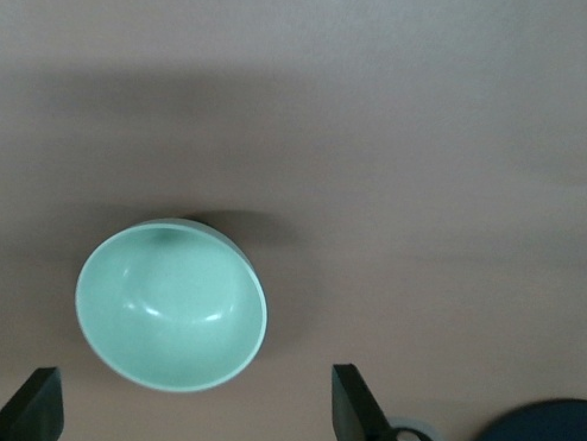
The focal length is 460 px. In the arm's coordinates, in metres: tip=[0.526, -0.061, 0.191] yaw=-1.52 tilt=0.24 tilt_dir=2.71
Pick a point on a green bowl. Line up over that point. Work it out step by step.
Green bowl: at (171, 300)
Spot straight below the gripper: (240, 200)
Error right in the image ≈ -0.055 m
Error up in the image ≈ -0.083 m
Image right, in the arm's axes = (cos(yaw), sin(yaw)) = (cos(-1.52), sin(-1.52)) = (0.051, -0.999)
Image up, in the arm's axes = (-sin(yaw), cos(yaw)) = (0.999, 0.051)
Move = error right · image right + error up · image up = -0.055 · (0.051, -0.999) + (-0.083) · (0.999, 0.051) = (-0.086, 0.051) m
New position = tip + move = (0.526, -0.061) + (-0.086, 0.051) = (0.440, -0.010) m
Distance to move = √((-0.086)² + 0.051²) = 0.100 m
Already lined up (within 0.02 m)? 0.100 ≥ 0.02, so no
